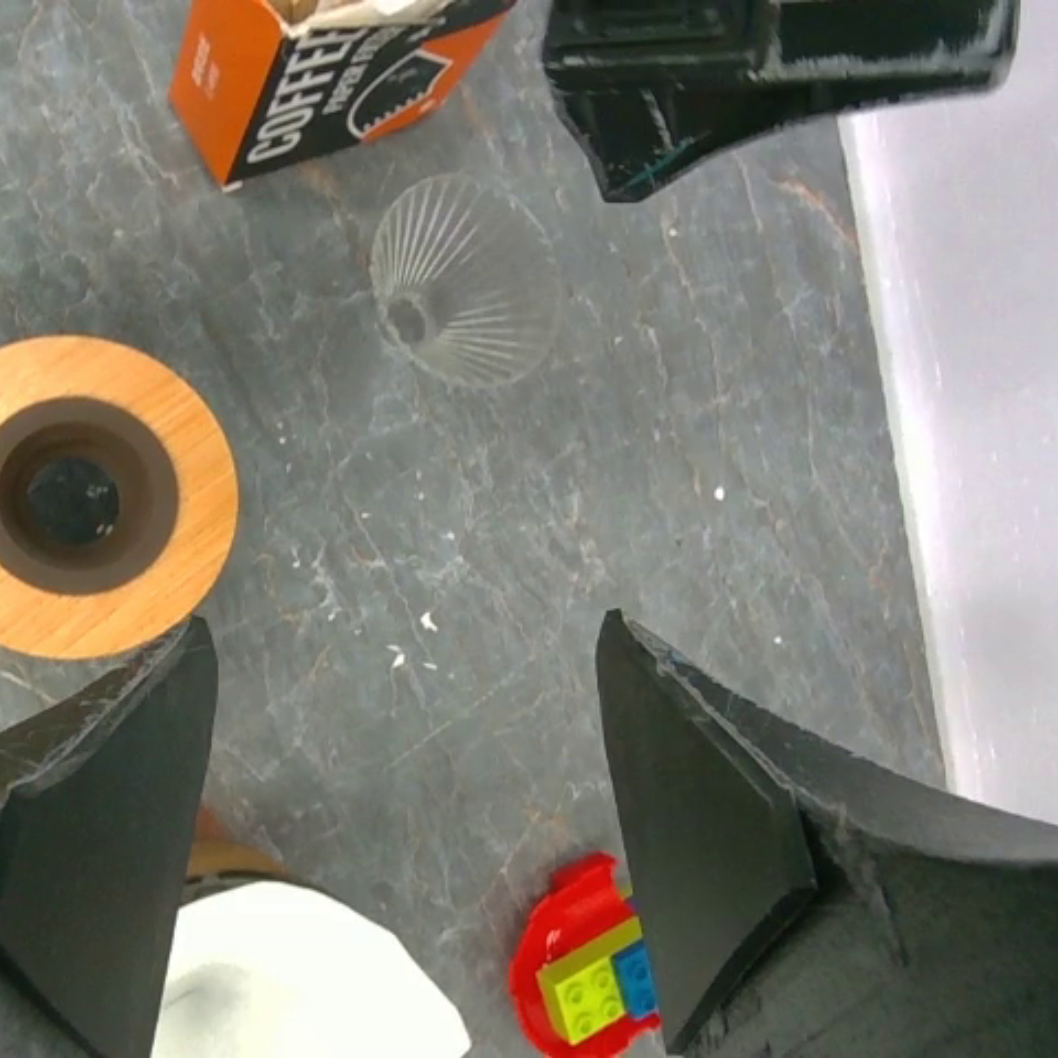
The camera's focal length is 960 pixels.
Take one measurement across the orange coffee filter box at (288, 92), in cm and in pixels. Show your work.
Physical span ≈ 13.7 cm
Opposite edges: (170, 92), (448, 92)
Span in pixels = 448 - 170 = 278 px
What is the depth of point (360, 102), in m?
0.438
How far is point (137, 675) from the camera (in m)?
0.116
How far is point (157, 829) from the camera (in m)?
0.114
